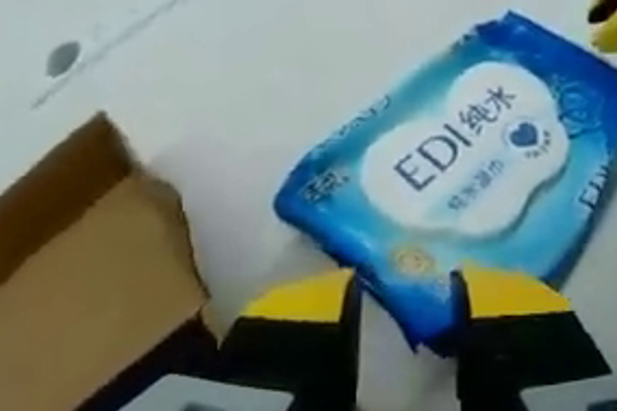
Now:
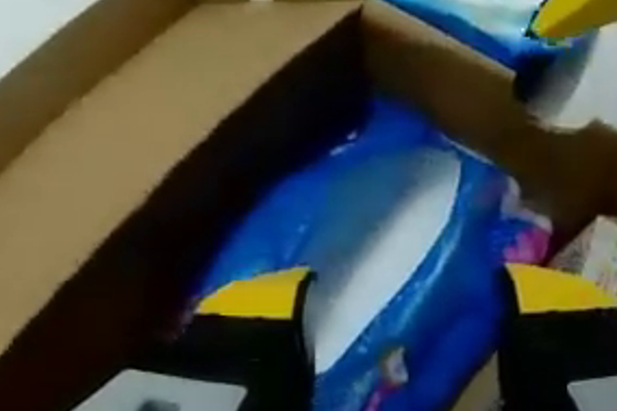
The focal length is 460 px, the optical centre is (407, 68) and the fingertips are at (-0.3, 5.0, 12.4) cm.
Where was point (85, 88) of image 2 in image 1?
[53, 232]
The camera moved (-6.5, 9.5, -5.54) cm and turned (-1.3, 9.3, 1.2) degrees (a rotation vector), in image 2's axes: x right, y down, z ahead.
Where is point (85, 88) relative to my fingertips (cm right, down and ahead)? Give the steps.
In image 1: (53, 232)
Lens distortion: too large to triangulate
Depth ≈ 21.4 cm
Right of the camera ≈ -18.3 cm
Down from the camera ≈ 1.1 cm
From the fingertips = (right, down, depth) − fingertips = (-18.3, 1.1, 21.4) − (-0.3, 5.0, 12.4) = (-18.0, -3.9, 9.0) cm
Is that point where the fingertips would close? no
